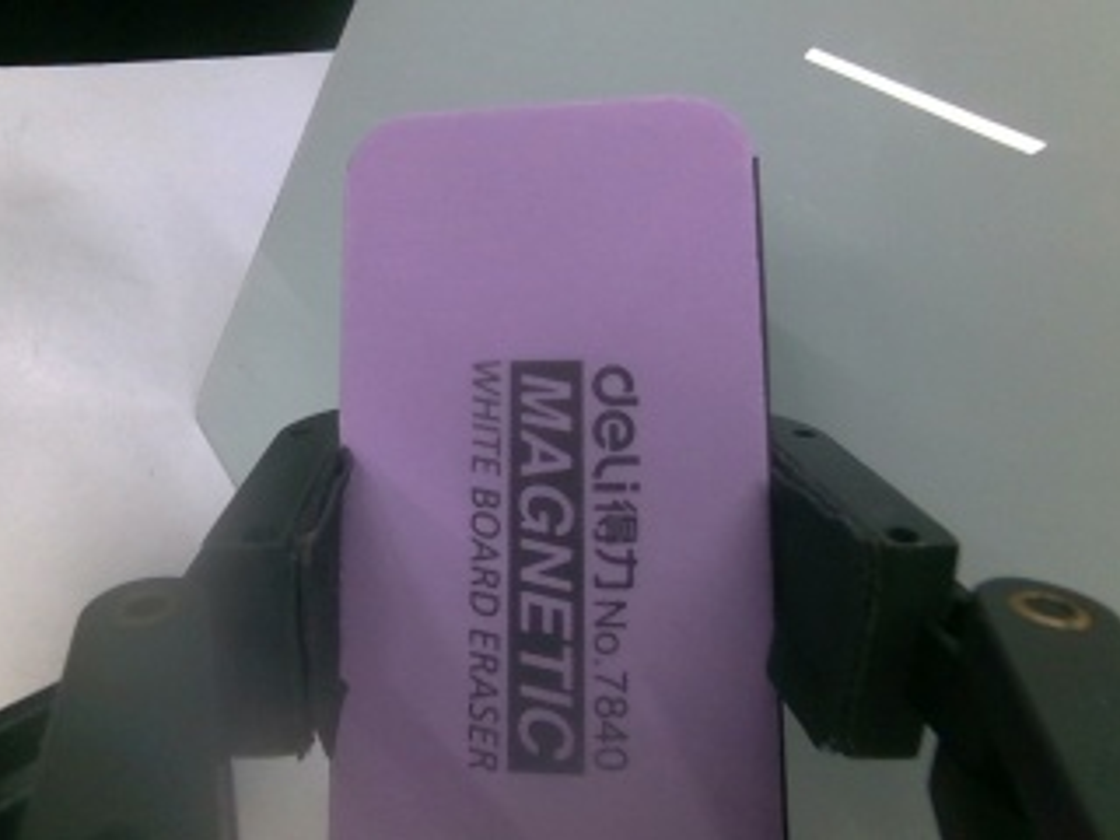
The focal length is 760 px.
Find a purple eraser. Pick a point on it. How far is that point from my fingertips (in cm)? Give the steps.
Where the fingertips would meet: pixel (535, 463), depth ≈ 11.2 cm
Purple eraser: pixel (561, 712), depth ≈ 7.3 cm
Forward = object depth − fingertip depth = 7.3 − 11.2 = -3.9 cm
Right of the fingertips ≈ 0.0 cm
Down from the fingertips ≈ 2.2 cm
Distance = √(forward² + right² + down²) = √((-3.9)² + 0.0² + 2.2²) = 4.5 cm
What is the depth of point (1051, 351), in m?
0.097
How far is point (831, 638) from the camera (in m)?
0.067
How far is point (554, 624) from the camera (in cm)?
7.4
